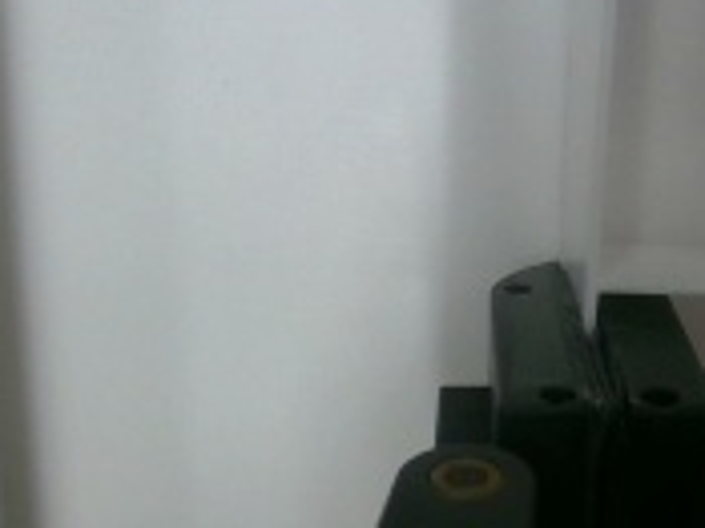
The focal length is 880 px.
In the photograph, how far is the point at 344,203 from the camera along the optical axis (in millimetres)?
181

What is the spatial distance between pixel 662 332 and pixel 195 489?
0.413 ft

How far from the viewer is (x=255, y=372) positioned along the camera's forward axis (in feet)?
0.622

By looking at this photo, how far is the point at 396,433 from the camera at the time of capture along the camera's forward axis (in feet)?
0.607

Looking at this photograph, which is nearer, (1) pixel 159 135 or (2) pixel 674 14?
(2) pixel 674 14

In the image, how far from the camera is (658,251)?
164 mm

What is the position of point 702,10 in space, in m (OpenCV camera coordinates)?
(0.067, -0.049, 0.162)

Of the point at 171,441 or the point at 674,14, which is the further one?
the point at 171,441

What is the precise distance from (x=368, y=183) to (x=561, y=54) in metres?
0.046

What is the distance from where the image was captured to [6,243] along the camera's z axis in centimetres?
19.4

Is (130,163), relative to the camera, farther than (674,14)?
Yes

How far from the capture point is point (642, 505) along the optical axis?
0.080m

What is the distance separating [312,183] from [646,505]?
115 mm

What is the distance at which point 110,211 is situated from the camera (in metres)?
0.190

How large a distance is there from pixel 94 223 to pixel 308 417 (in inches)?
2.34

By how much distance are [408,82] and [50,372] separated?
9.8cm

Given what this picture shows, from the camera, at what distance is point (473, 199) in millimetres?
176

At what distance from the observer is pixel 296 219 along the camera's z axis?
18.3 centimetres

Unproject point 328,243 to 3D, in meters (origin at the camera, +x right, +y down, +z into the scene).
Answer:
(-0.004, -0.004, 0.183)

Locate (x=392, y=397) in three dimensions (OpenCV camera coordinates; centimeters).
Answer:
(0.9, 2.8, 18.4)
